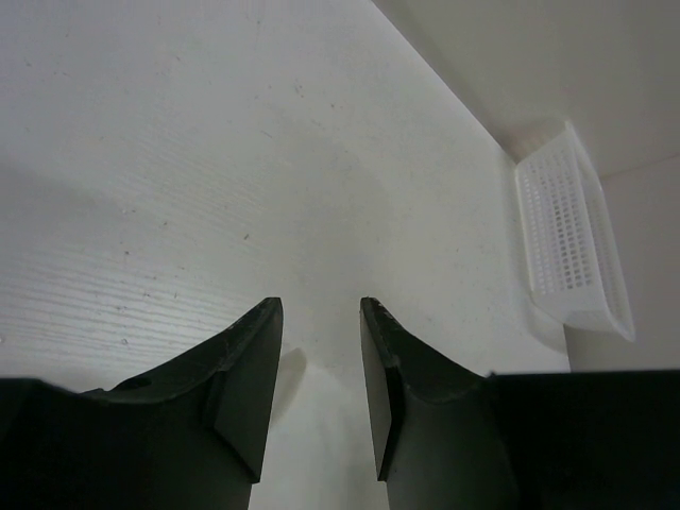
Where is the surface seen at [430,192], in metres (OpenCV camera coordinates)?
(0.115, -0.080, 0.483)

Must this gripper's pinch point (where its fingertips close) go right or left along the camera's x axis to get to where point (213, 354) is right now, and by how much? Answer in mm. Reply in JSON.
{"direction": "left", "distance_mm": 22}

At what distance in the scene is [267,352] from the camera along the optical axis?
0.129 meters

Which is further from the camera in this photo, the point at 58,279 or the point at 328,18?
the point at 328,18

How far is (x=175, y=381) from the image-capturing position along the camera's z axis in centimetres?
7.5

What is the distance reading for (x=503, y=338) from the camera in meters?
0.542

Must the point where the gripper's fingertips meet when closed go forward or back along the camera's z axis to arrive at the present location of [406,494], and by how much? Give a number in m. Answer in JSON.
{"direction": "back", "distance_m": 0.073}

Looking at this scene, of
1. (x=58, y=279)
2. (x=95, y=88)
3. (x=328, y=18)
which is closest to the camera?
(x=58, y=279)

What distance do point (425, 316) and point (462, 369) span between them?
340 millimetres

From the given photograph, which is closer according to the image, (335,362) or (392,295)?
(335,362)

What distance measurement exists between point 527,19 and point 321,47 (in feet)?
1.038

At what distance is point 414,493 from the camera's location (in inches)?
2.73

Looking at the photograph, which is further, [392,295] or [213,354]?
[392,295]

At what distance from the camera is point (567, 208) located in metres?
0.640

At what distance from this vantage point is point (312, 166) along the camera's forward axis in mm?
339

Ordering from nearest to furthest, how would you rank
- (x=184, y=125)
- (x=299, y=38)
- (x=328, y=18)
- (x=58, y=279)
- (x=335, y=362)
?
1. (x=58, y=279)
2. (x=184, y=125)
3. (x=335, y=362)
4. (x=299, y=38)
5. (x=328, y=18)

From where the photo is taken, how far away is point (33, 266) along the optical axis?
18.4 cm

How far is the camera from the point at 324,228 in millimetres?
333

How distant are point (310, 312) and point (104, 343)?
0.140 meters

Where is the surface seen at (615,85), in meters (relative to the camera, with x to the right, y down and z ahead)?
(0.431, -0.266, 0.622)

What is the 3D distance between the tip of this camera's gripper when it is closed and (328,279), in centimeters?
17.4

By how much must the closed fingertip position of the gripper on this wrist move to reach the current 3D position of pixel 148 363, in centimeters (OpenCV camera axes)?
(-8.9, 3.6, 6.1)

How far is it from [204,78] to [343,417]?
25.7cm

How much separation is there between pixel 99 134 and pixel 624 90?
2.402 ft

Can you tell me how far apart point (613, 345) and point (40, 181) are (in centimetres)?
87.9

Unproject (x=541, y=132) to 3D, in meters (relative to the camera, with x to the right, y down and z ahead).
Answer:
(0.366, -0.225, 0.719)

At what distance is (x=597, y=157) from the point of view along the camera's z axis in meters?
0.788
